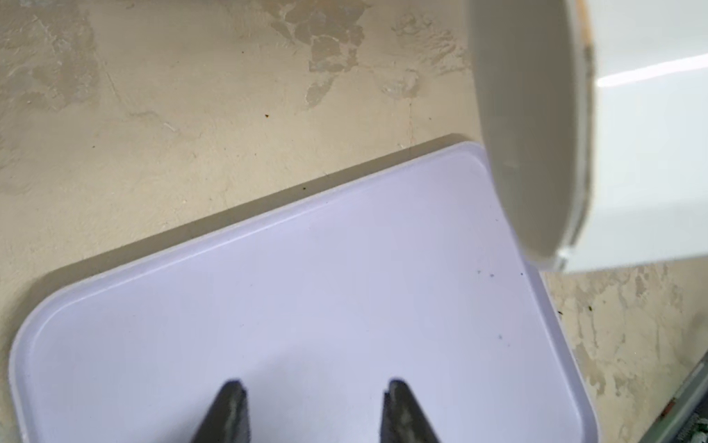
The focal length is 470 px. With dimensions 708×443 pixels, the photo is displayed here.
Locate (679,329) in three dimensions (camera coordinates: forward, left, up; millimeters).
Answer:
(533, -336, -99)

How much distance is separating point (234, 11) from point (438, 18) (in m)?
0.207

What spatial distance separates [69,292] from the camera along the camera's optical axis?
0.250 metres

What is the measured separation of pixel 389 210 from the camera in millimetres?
368

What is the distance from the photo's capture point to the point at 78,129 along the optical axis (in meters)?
0.265

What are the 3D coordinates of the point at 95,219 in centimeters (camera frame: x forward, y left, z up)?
(26.5, 15.1, 0.2)

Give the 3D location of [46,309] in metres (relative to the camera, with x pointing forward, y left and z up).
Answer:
(0.244, 0.162, -0.042)

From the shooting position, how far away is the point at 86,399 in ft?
0.826

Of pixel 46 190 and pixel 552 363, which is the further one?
pixel 552 363

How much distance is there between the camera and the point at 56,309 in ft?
0.813

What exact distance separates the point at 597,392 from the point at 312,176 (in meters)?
0.316

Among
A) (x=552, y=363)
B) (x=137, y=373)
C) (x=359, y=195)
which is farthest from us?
(x=552, y=363)

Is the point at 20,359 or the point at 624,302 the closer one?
the point at 20,359

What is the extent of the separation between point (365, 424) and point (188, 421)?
115 millimetres

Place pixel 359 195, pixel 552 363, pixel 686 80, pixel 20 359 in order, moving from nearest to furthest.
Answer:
pixel 686 80, pixel 20 359, pixel 359 195, pixel 552 363

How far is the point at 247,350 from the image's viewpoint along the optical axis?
0.979 ft

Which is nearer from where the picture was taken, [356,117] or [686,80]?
[686,80]

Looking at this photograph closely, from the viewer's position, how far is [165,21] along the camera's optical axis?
0.299m

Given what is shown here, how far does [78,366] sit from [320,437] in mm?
148

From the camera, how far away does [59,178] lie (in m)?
0.257

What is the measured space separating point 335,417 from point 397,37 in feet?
0.942

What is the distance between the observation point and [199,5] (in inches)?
12.33

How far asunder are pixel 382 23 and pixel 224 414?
1.208 feet
